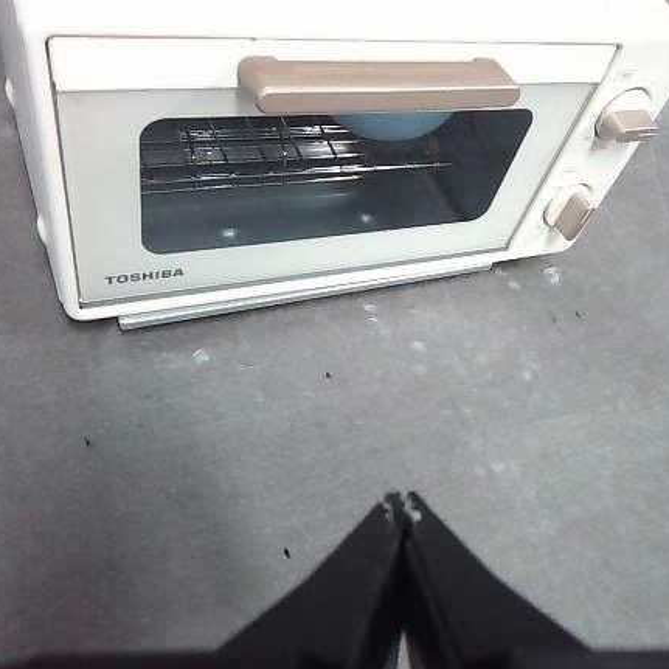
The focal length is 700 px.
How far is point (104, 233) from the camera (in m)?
0.354
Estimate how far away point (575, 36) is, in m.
0.369
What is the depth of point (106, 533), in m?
0.358
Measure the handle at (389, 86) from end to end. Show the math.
Real size ~ 13.4 cm
Edges: (241, 84), (518, 88)
Apparent size = sqrt((518 - 241)**2 + (88 - 84)**2) = 277 px
